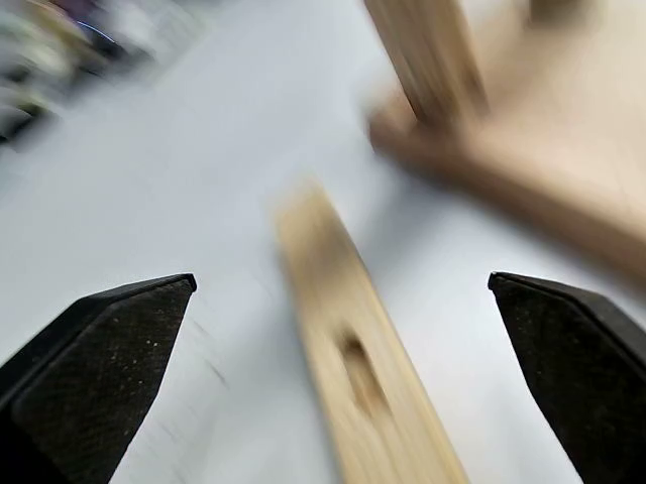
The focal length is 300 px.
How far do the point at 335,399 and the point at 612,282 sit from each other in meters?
0.109

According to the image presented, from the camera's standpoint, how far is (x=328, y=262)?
142mm

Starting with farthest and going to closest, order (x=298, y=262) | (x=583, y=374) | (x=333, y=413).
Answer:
(x=298, y=262) > (x=333, y=413) > (x=583, y=374)

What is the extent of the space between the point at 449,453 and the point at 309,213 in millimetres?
121

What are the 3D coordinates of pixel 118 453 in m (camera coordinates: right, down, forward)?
(-0.046, 0.041, 0.065)

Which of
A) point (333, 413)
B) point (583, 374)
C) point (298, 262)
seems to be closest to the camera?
point (583, 374)

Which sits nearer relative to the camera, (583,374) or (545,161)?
(583,374)

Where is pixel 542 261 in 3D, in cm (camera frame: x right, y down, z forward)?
(8.5, 0.0, 12.3)

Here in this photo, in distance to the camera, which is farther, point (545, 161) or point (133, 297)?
point (545, 161)

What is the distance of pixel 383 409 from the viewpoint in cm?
10.2

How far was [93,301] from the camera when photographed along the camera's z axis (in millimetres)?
64

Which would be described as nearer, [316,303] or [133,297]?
[133,297]

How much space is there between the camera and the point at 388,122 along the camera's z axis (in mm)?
180

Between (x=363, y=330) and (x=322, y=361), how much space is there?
0.79 inches

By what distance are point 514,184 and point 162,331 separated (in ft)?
0.477

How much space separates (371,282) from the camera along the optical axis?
0.436ft

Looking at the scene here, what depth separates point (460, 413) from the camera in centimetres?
10.0

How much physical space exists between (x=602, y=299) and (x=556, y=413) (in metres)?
0.028

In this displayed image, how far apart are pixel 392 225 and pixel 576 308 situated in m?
0.098

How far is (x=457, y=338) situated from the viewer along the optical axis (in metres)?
0.115

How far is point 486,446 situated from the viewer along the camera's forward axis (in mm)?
94

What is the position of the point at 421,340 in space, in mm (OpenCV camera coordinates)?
(35, 31, 118)

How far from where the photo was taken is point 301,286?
0.141m
